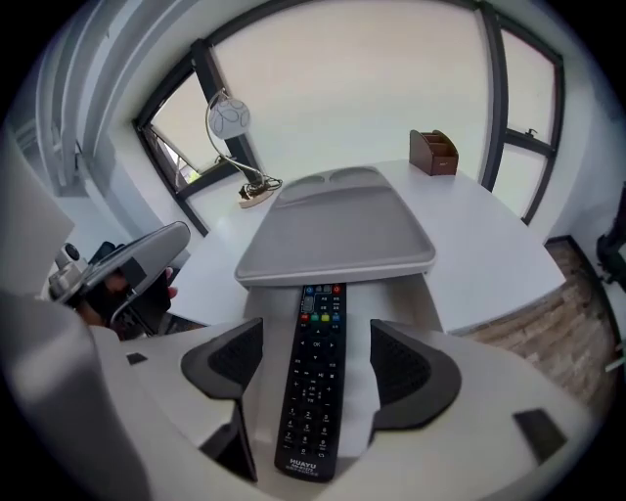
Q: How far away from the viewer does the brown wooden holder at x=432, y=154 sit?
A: about 309mm
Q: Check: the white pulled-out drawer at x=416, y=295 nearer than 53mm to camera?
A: no
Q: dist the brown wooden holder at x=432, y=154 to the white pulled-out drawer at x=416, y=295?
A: about 437mm
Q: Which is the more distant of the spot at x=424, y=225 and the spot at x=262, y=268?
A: the spot at x=424, y=225
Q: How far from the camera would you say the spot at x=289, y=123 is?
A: about 699mm
